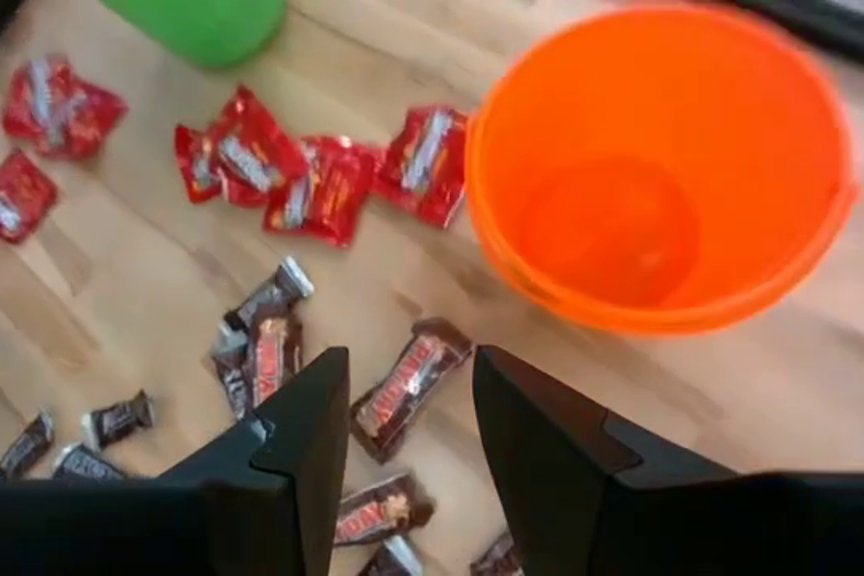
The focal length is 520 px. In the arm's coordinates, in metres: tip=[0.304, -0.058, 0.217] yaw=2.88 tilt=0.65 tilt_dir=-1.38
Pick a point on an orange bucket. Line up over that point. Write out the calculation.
Orange bucket: pixel (776, 242)
Spot straight below the gripper: (508, 388)
Offset right in the image ≈ 0.125 m
Offset up in the image ≈ 0.060 m
Image right, in the arm's axes = (cos(yaw), sin(yaw)) = (cos(2.88), sin(2.88)) = (-0.966, 0.259)
Image up, in the arm's axes = (-sin(yaw), cos(yaw)) = (-0.259, -0.966)
Move = offset right · image right + offset up · image up = 0.125 · (-0.966, 0.259) + 0.060 · (-0.259, -0.966) = (-0.136, -0.026) m
Goal = tip + move = (0.304, -0.058) + (-0.136, -0.026) = (0.168, -0.084) m
Distance to move = √((-0.136)² + (-0.026)²) = 0.138 m
Lined up to begin with (within 0.02 m)? 0.138 ≥ 0.02, so no
